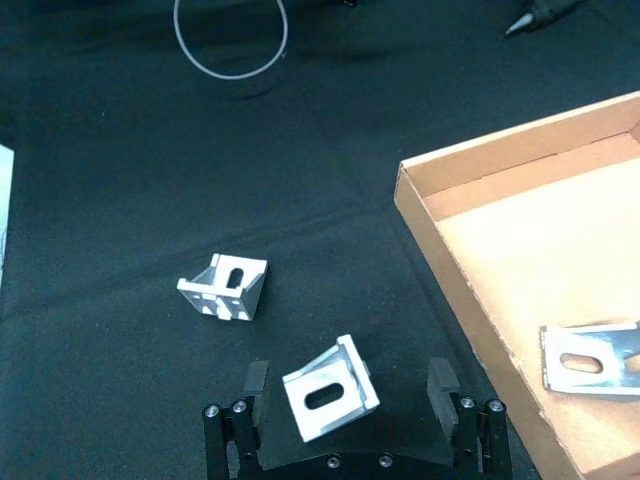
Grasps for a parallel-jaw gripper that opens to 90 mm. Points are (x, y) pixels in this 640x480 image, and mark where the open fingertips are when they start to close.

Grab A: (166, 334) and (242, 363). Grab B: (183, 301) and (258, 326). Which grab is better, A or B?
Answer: B

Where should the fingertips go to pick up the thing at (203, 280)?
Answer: [[187, 277], [277, 290]]

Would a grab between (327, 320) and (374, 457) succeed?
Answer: Yes

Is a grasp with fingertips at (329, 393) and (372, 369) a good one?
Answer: Yes

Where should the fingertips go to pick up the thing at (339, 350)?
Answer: [[317, 332], [363, 450]]

